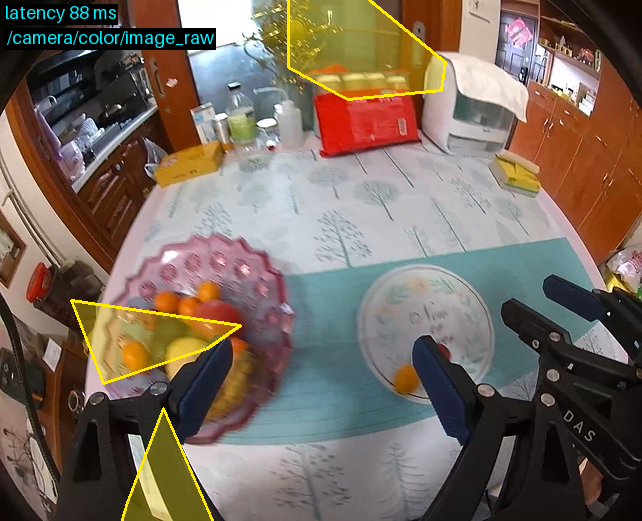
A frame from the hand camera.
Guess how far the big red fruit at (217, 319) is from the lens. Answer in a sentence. The big red fruit at (217, 319) lies at roughly 26 centimeters from the camera.
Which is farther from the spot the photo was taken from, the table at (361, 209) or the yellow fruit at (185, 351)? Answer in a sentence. Looking at the table at (361, 209) and the yellow fruit at (185, 351), the one further back is the table.
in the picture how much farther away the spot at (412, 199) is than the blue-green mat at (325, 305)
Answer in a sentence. The extra depth of the spot at (412, 199) over the blue-green mat at (325, 305) is 12 centimeters.
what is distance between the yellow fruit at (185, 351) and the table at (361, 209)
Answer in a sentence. A straight line from the yellow fruit at (185, 351) to the table at (361, 209) would be 36 centimeters long.
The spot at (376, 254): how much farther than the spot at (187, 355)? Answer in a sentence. The additional distance from the camera to the spot at (376, 254), beyond the spot at (187, 355), is 16 centimeters.
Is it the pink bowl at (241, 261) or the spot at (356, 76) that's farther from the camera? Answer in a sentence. As for the pink bowl at (241, 261) and the spot at (356, 76), the farther away is the spot at (356, 76).
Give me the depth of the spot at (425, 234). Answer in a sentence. Measured from the camera, the spot at (425, 234) is 40 centimeters away.
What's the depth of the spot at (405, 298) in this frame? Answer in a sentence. In camera coordinates, the spot at (405, 298) has a depth of 33 centimeters.
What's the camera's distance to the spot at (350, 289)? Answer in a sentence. Seen from the camera, the spot at (350, 289) lies at a depth of 34 centimeters.
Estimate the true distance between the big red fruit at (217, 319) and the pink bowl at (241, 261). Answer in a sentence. The distance from the big red fruit at (217, 319) to the pink bowl at (241, 261) is 9 centimeters.
